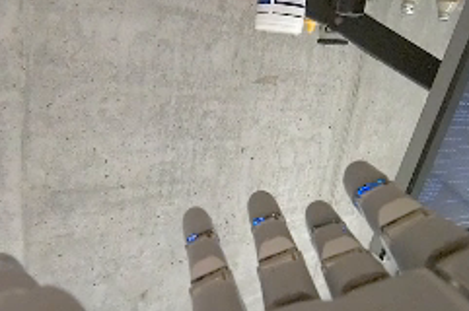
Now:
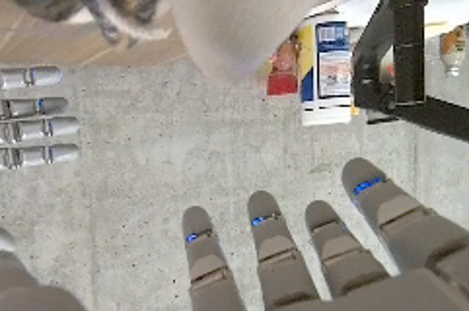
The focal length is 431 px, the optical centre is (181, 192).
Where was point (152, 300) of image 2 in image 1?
[82, 175]
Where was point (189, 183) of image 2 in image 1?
[134, 67]
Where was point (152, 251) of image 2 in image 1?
[87, 128]
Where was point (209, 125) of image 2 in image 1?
[162, 9]
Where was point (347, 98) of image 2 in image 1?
[301, 8]
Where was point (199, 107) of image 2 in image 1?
out of view
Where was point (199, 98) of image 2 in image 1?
out of view
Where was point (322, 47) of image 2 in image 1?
out of view
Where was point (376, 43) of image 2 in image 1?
out of view
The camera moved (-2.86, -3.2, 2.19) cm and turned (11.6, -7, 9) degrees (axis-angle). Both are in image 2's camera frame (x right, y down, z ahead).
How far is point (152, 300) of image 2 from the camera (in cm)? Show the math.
Same point in image 1: (82, 175)
Lens distortion: small, but non-square pixels can throw off triangulation
Estimated depth: about 97.5 cm
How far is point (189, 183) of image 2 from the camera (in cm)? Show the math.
Same point in image 1: (134, 67)
Lens distortion: small, but non-square pixels can throw off triangulation
Estimated depth: about 101.2 cm
